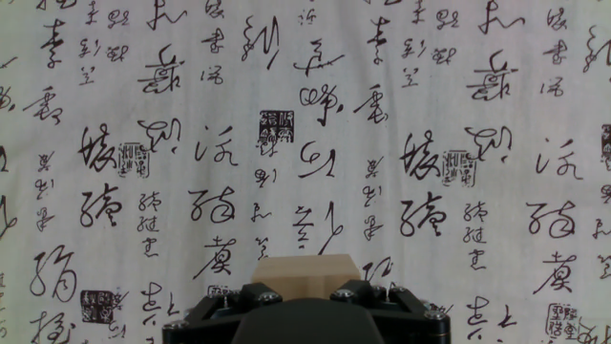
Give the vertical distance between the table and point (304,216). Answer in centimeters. 0.0 cm.
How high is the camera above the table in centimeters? 37.7 cm.
